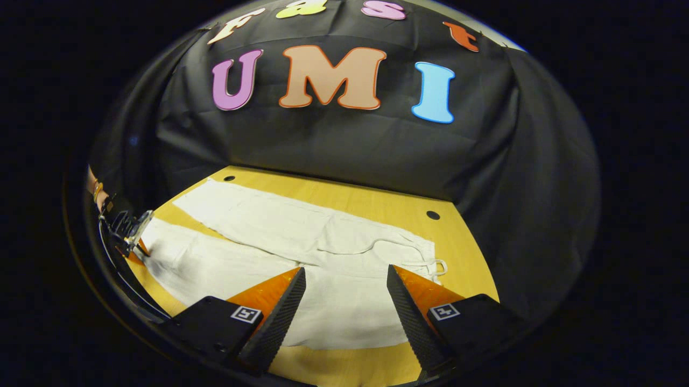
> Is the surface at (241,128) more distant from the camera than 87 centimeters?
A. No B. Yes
A
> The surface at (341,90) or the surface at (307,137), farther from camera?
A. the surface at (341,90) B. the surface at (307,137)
B
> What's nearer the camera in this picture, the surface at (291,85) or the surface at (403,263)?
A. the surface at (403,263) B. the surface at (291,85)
A
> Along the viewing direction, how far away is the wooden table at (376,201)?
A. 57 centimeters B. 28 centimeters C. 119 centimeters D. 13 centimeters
A
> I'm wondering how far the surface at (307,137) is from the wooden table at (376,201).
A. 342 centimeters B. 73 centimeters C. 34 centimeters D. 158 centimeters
C
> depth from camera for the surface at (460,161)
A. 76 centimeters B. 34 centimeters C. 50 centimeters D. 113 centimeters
C
